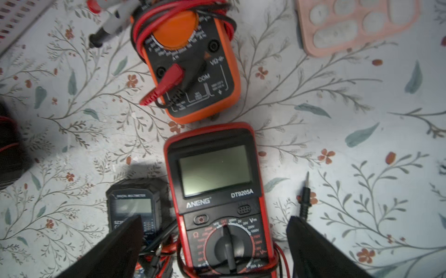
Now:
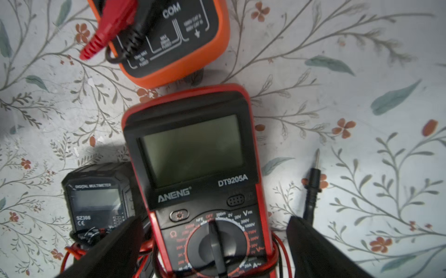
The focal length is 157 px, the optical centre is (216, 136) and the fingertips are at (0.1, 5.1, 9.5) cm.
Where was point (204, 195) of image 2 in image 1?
[220, 204]
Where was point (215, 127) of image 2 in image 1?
[230, 153]
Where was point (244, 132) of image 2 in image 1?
[250, 158]
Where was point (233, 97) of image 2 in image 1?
[243, 132]
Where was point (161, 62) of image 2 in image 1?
[194, 108]
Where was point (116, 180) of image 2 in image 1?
[149, 192]
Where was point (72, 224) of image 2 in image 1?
[109, 227]
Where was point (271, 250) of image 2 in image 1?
[273, 254]
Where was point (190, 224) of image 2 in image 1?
[209, 227]
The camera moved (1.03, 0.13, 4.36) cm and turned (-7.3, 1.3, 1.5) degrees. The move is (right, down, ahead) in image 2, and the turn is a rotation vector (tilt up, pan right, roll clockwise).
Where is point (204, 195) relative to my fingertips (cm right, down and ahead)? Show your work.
Same point in image 1: (220, 204)
Lens distortion: small
Without the rotation = (220, 204) rotated by (7.3, -1.3, -1.5) degrees = (218, 181)
Disparity in x = 218 − 204 = 14 px
Pixels from centre = 218 − 216 = 2 px
Depth = (focal length × move right − pixels from centre × move ahead) ÷ disparity = (157 × 1.03 − 2 × 4.36) ÷ 14 = (161.71 − 8.72) ÷ 14 = 152.99 ÷ 14 = 10.9 cm
Right of the camera ≈ -0.9 cm
Down from the camera ≈ 3.8 cm
Offset = (right, down, depth) − fingertips = (-0.9, 3.8, 10.9) − (0.1, 5.1, 9.5) = (-1.0, -1.3, 1.4) cm
Is that point where the fingertips would close? no
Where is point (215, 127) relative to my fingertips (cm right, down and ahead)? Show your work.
Same point in image 1: (230, 153)
Lens distortion: small, but non-square pixels can throw off triangulation
Depth by eye ≈ 10.3 cm
Right of the camera = (x − centre x) × depth ÷ focal length = (215 − 216) × 10.3 ÷ 157 = -0.1 cm
Down from the camera = (y − centre y) × depth ÷ focal length = (127 − 136) × 10.3 ÷ 157 = -0.6 cm
Offset = (right, down, depth) − fingertips = (-0.1, -0.6, 10.3) − (0.1, 5.1, 9.5) = (-0.2, -5.7, 0.8) cm
Is that point where the fingertips would close? no
